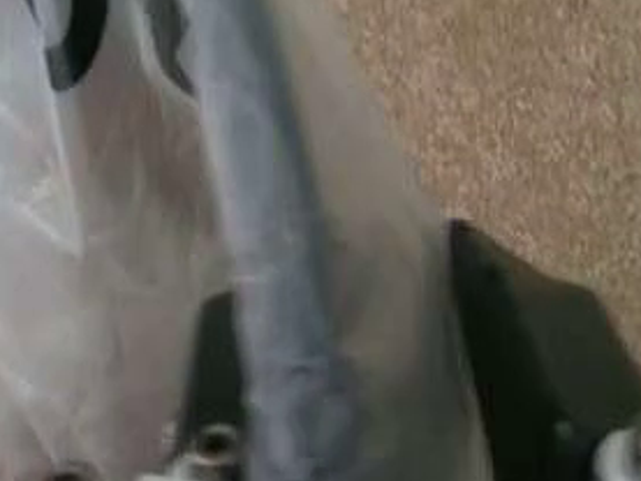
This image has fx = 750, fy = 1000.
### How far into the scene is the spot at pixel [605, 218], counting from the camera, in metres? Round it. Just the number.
0.30

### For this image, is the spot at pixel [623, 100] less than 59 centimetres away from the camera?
yes

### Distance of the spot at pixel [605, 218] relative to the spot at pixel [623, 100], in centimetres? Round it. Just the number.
4

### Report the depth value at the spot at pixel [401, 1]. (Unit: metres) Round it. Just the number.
0.37

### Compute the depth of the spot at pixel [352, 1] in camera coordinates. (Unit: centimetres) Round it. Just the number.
38

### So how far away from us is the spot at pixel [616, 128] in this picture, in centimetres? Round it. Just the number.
30

